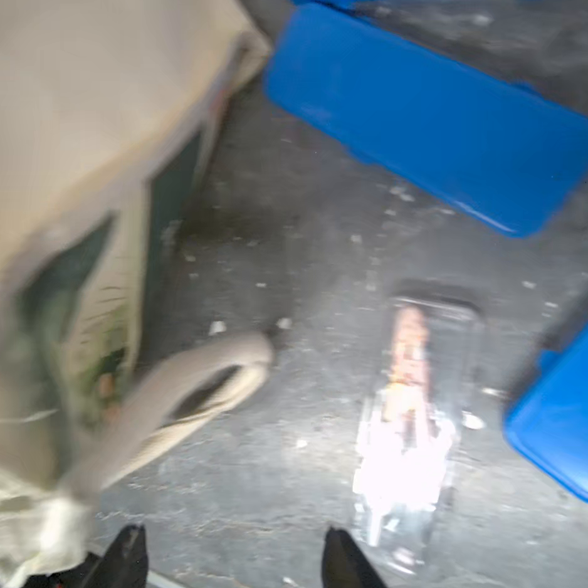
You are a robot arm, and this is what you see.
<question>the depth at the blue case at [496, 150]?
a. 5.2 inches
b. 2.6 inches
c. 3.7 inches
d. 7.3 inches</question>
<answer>d</answer>
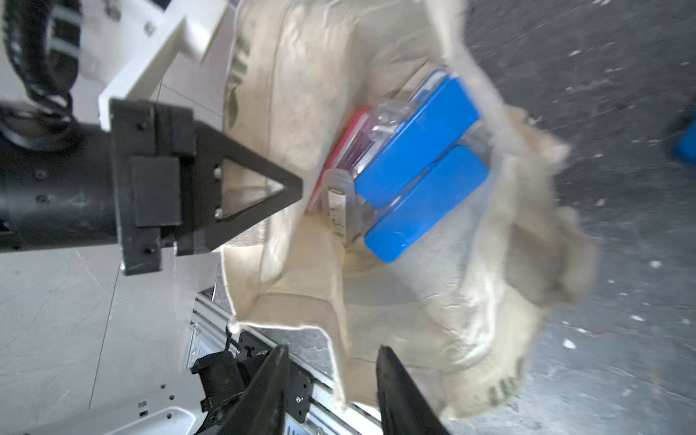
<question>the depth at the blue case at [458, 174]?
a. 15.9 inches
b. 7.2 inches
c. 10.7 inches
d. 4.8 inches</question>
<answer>c</answer>
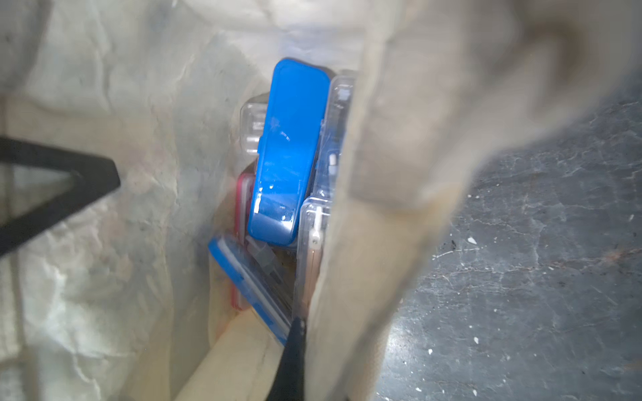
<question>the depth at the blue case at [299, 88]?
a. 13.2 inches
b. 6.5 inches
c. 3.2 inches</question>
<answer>b</answer>
